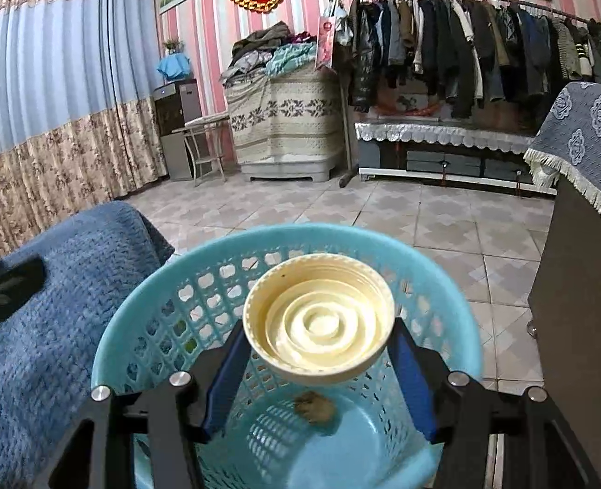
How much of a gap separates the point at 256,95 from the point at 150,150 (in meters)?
1.52

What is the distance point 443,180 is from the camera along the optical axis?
1673mm

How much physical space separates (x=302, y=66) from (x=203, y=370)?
75.78 inches

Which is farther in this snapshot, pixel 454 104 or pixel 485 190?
pixel 485 190

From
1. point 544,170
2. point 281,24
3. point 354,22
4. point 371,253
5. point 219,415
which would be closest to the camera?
point 219,415

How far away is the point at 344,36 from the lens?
1.40m

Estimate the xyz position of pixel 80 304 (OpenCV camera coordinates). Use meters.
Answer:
(-0.215, 0.056, 0.213)

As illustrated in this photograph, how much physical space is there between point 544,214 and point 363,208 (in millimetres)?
1119

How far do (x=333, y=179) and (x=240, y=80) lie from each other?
1.01 meters

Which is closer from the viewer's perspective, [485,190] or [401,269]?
[401,269]

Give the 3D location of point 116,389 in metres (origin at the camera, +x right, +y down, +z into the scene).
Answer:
(-0.121, 0.093, 0.141)

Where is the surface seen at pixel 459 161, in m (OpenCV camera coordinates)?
(1.010, -0.539, 1.580)

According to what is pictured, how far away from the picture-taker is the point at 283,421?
0.32m

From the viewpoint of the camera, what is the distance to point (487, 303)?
77.4 centimetres

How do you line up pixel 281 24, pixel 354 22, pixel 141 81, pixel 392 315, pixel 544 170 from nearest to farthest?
pixel 392 315, pixel 544 170, pixel 354 22, pixel 281 24, pixel 141 81

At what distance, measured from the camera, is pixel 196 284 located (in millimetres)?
248

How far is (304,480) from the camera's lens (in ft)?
0.80

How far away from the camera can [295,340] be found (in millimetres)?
113

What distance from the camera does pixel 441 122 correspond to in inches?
63.48

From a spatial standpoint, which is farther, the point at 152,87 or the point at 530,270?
the point at 152,87

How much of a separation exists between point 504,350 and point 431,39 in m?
1.55

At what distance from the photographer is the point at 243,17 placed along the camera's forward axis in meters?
1.94

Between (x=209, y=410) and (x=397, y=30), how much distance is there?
176.6 centimetres
